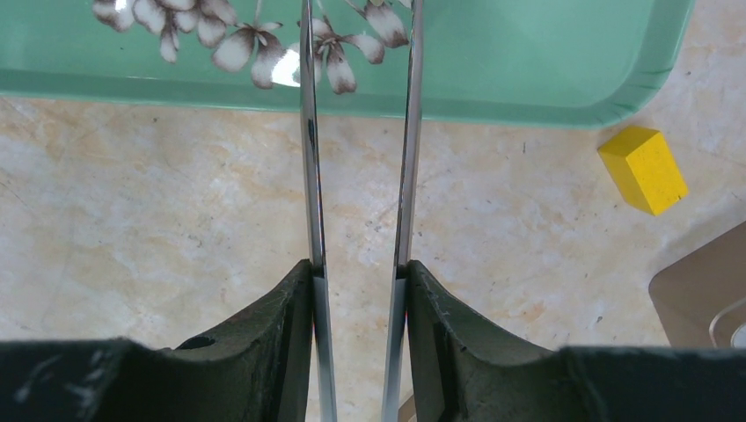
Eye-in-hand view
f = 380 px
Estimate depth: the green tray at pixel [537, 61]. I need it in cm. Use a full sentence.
The estimated depth of the green tray at pixel [537, 61] from the camera is 21.7 centimetres.
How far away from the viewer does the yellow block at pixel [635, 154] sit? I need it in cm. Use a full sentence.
Relative to the camera, the yellow block at pixel [635, 154] sits at a depth of 22.1 centimetres.
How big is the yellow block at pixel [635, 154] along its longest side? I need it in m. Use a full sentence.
In real life, the yellow block at pixel [635, 154] is about 0.056 metres long.
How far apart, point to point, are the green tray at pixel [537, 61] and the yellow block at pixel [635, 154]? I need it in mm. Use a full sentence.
The green tray at pixel [537, 61] and the yellow block at pixel [635, 154] are 80 millimetres apart.
